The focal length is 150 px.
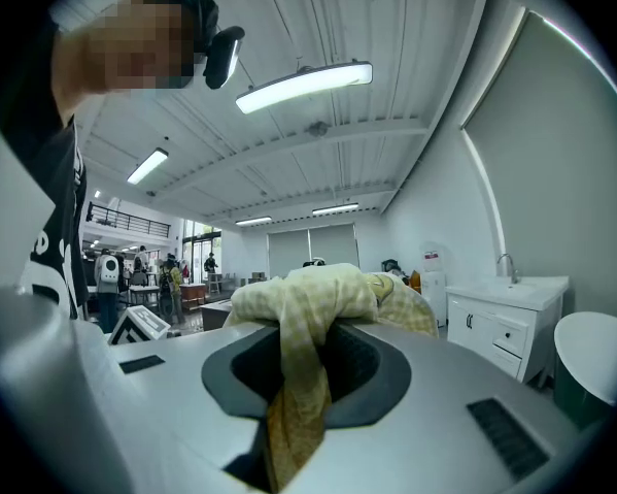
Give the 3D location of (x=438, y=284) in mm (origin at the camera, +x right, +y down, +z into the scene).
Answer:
(1887, 567, 1845)

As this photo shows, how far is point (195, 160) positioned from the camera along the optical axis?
6.443 ft

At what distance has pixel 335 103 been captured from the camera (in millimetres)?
1340

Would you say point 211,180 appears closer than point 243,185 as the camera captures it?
Yes

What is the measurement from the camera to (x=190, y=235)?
4.892 m

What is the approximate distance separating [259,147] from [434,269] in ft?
10.332

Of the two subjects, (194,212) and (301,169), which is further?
(194,212)

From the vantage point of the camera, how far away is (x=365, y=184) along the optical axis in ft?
11.000

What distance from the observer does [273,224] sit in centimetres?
494.4

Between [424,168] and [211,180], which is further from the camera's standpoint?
[211,180]

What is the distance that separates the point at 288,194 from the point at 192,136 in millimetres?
2421

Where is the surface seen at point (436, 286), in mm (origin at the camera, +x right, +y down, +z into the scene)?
(1851, 595, 1850)

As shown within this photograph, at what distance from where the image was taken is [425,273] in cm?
200.6

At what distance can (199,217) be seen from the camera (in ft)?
13.418

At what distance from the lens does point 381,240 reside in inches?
177.73

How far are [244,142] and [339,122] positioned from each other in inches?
52.44

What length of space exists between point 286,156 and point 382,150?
1.609m
